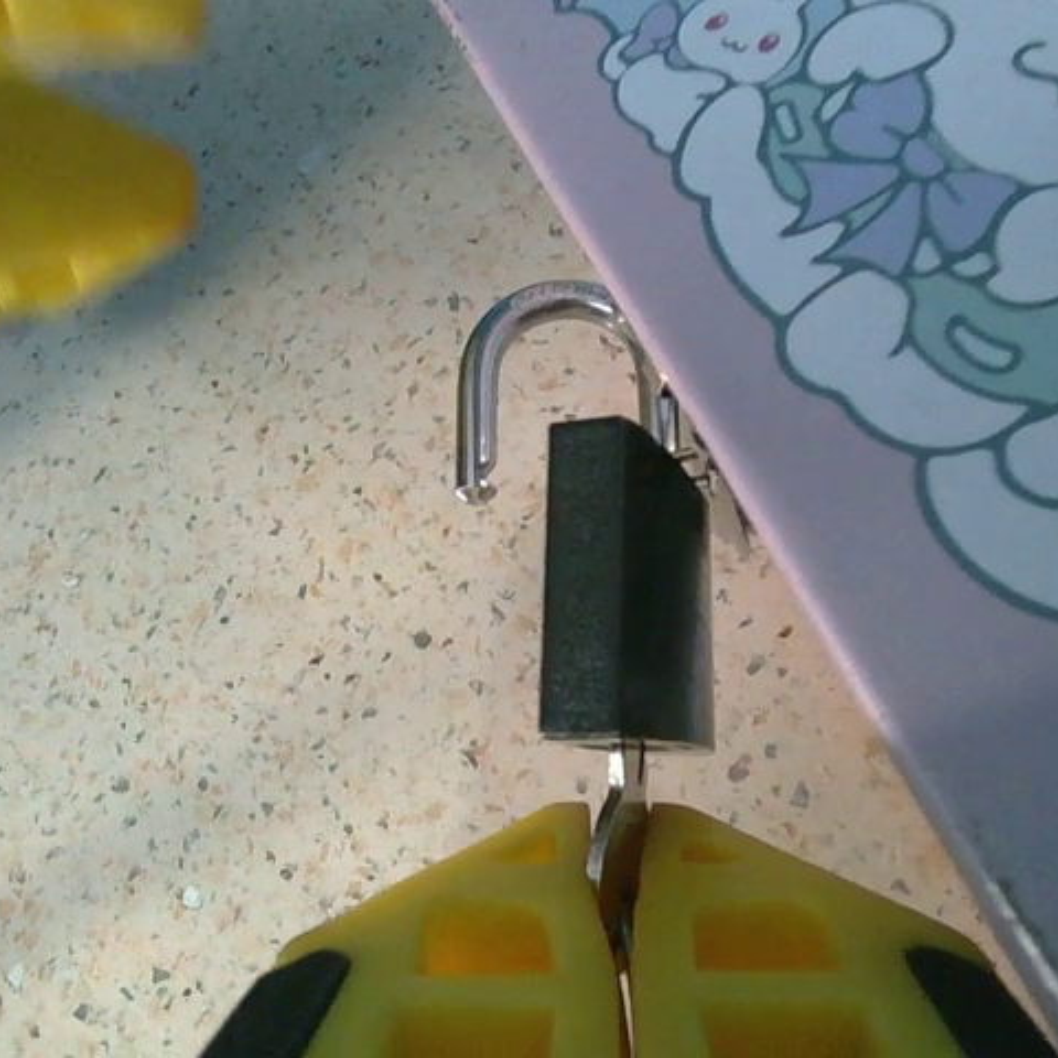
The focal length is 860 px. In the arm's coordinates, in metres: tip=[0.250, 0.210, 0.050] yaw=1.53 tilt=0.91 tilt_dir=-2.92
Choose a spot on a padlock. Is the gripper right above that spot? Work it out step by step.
Padlock: at (624, 585)
Going straight down, the gripper lands at: (708, 870)
Gap right in the picture ≈ 0.009 m (as if seen from straight overhead; perspective puts the point's pixel left of the landing spot)
Gap up in the picture ≈ 0.021 m
Picture right, in the arm's axes = (cos(yaw), sin(yaw)) = (cos(1.53), sin(1.53)) = (0.041, 0.999)
Picture up, in the arm's axes = (-sin(yaw), cos(yaw)) = (-0.999, 0.041)
Move = gap right · picture right + gap up · picture up = 0.009 · (0.041, 0.999) + 0.021 · (-0.999, 0.041) = (-0.021, 0.010) m
Goal = tip + move = (0.250, 0.210) + (-0.021, 0.010) = (0.229, 0.220) m
Distance to move = √((-0.021)² + 0.010²) = 0.023 m
Lined up (within 0.02 m)? 0.023 ≥ 0.02, so no
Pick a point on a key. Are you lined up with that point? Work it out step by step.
Key: at (618, 821)
Going straight down, the gripper lands at: (708, 870)
Gap right in the picture ≈ 0.004 m
Gap up in the picture ≈ 0.002 m
Picture right, in the arm's axes = (cos(yaw), sin(yaw)) = (cos(1.53), sin(1.53)) = (0.041, 0.999)
Picture up, in the arm's axes = (-sin(yaw), cos(yaw)) = (-0.999, 0.041)
Move = gap right · picture right + gap up · picture up = 0.004 · (0.041, 0.999) + 0.002 · (-0.999, 0.041) = (-0.002, 0.004) m
Goal = tip + move = (0.250, 0.210) + (-0.002, 0.004) = (0.248, 0.214) m
Distance to move = √((-0.002)² + 0.004²) = 0.004 m
Lined up (within 0.02 m)? 0.004 < 0.02, so yes
